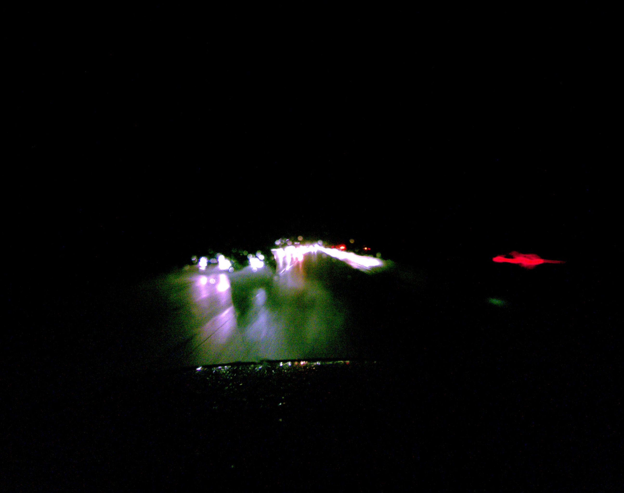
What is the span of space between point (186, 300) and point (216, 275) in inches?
274

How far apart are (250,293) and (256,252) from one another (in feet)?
13.5

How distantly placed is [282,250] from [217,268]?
139ft

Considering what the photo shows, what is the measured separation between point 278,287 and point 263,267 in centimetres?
146

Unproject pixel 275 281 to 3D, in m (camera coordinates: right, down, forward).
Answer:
(-1.84, 1.60, 10.73)

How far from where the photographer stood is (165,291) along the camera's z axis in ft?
29.8

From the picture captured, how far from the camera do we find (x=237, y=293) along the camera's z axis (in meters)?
8.27

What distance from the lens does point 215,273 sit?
14.7 metres

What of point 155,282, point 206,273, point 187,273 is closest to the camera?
point 155,282

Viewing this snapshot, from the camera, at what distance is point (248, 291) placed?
388 inches

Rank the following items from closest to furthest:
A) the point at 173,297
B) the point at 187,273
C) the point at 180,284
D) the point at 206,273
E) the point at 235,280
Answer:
1. the point at 173,297
2. the point at 235,280
3. the point at 180,284
4. the point at 206,273
5. the point at 187,273

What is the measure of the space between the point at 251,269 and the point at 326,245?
691cm

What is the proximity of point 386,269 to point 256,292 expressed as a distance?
209 inches

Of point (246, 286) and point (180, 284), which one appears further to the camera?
point (180, 284)

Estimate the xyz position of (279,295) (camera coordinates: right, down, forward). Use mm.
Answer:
(-1183, 1622, 7598)

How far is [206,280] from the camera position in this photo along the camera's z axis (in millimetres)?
11948

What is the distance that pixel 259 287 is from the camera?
949cm

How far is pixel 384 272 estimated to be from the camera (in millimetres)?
9175

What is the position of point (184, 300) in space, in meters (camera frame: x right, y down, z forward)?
(-4.26, 1.71, 7.24)

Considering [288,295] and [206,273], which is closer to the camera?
[288,295]

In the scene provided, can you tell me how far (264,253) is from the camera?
11.9 metres

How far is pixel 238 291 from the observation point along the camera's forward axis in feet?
30.2

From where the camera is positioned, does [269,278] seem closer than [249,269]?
No
